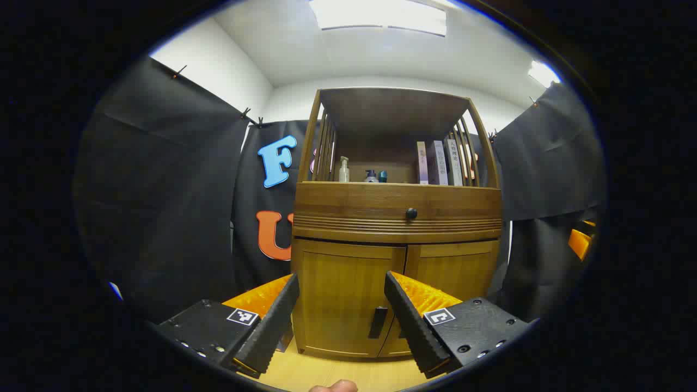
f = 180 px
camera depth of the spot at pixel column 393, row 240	0.351 meters
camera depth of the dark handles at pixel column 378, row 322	0.325 meters
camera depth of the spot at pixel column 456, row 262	0.324 meters
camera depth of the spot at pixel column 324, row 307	0.353 meters
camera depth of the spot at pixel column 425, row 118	0.576 meters
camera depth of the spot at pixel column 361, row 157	0.754 meters
